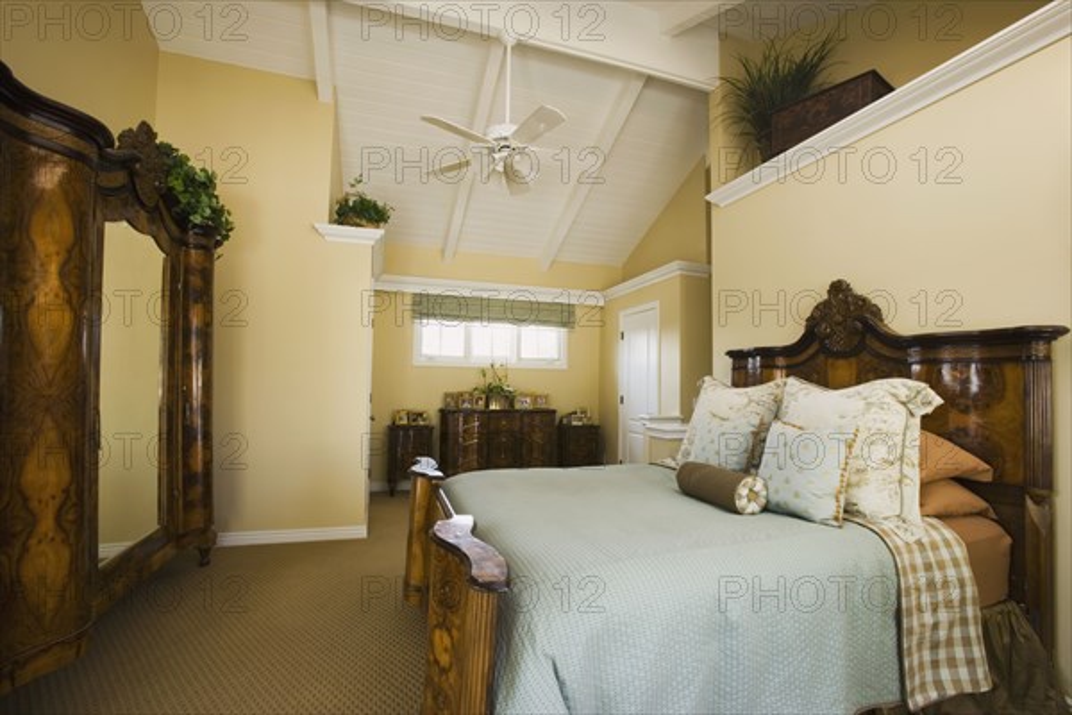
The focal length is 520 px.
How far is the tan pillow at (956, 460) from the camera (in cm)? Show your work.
Edge pixels: (919, 470), (993, 470)
Physical size ≈ 26.6 cm
Size in pixels = 993 - 919 = 74 px
Distance from the camera = focal length · physical size / size in pixels = 520 · 26.6 / 74 = 186.9 cm
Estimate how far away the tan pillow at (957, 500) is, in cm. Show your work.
Edge pixels: (920, 507), (990, 506)
Physical size ≈ 24.9 cm
Size in pixels = √((990 - 920)² + (507 - 506)²) = 70 px
Distance from the camera = focal length · physical size / size in pixels = 520 · 24.9 / 70 = 185.0 cm
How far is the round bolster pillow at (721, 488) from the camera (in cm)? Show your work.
Edge pixels: (675, 478), (766, 499)
Physical size ≈ 32.6 cm
Size in pixels = √((766 - 675)² + (499 - 478)²) = 93 px
Distance from the camera = focal length · physical size / size in pixels = 520 · 32.6 / 93 = 182.3 cm
